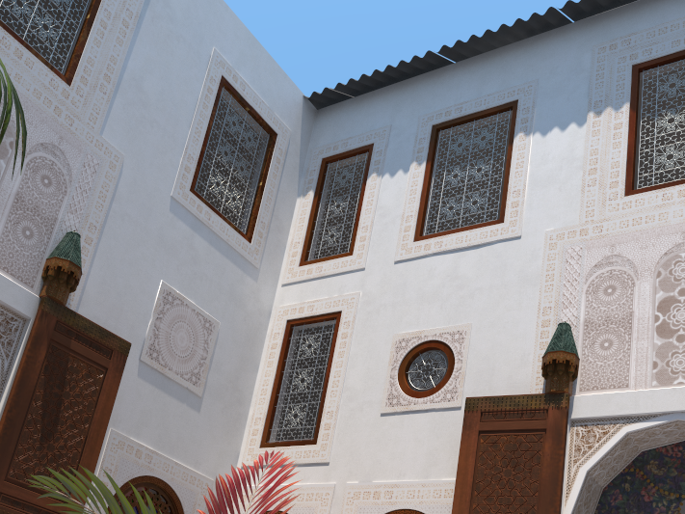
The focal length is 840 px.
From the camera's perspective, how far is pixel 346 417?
5.23 m

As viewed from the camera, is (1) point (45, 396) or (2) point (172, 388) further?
(2) point (172, 388)

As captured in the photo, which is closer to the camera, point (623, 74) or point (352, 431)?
point (352, 431)

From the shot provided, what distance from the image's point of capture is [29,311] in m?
4.43

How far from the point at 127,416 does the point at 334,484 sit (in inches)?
51.1

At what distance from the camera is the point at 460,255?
17.8ft

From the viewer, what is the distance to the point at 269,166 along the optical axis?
645 cm

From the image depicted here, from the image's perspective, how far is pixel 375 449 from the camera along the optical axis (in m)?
4.97

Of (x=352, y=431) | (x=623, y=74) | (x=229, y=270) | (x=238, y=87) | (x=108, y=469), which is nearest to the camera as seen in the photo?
(x=108, y=469)

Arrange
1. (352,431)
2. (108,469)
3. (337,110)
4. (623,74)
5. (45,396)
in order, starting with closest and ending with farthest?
1. (45,396)
2. (108,469)
3. (352,431)
4. (623,74)
5. (337,110)

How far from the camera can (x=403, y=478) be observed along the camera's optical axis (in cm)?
475

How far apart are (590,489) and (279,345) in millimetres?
2481

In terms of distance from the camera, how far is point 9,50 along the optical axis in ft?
15.5

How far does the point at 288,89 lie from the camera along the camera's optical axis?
22.4 feet

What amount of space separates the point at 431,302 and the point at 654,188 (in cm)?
144

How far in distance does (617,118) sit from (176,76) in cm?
278

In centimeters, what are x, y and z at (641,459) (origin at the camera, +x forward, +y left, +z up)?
(432, -157, -105)

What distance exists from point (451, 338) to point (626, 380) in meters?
1.13

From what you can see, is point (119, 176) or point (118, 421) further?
point (119, 176)

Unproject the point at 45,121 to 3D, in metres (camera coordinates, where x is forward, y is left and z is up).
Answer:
(4.81, 1.62, 0.72)

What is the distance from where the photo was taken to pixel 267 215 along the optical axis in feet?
20.7

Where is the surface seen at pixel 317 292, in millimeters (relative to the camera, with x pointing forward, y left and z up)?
(5988, 176, -251)

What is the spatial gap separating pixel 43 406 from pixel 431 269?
253 cm
